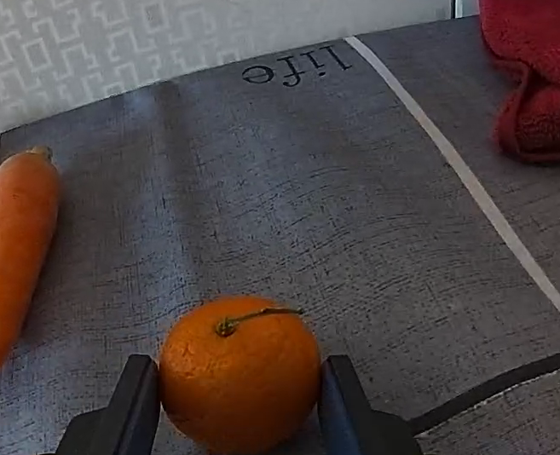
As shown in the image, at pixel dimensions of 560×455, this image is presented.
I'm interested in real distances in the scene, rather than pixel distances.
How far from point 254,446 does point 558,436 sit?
0.252 feet

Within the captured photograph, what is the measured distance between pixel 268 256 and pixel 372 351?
0.047 m

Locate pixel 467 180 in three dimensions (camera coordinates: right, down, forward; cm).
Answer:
(6.7, -1.7, 17.9)

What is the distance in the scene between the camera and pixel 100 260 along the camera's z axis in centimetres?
17.6

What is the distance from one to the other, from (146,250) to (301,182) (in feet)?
0.198

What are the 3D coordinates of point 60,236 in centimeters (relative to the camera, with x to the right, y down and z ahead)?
(-8.3, 0.3, 18.8)

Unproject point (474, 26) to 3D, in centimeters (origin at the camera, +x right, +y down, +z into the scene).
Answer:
(10.8, -10.9, 26.0)

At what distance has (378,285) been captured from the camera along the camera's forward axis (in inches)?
6.08

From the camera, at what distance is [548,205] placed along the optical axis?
0.167 meters

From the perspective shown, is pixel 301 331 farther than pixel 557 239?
No

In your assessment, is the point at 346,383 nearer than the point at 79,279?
Yes

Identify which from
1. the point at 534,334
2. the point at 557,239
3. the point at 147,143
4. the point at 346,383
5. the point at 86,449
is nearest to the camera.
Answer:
the point at 86,449

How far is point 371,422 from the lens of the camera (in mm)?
94

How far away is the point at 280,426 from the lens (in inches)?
4.40

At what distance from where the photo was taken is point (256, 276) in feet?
0.534

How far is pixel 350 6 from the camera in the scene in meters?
0.257

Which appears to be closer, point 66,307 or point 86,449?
point 86,449

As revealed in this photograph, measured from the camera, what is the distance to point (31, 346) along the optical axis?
0.154m

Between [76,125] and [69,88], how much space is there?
23 mm

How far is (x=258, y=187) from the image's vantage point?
0.190 meters

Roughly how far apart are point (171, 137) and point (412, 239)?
11.1 cm

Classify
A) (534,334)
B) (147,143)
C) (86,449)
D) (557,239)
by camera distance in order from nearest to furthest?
(86,449) < (534,334) < (557,239) < (147,143)

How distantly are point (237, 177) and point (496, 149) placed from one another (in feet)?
0.329
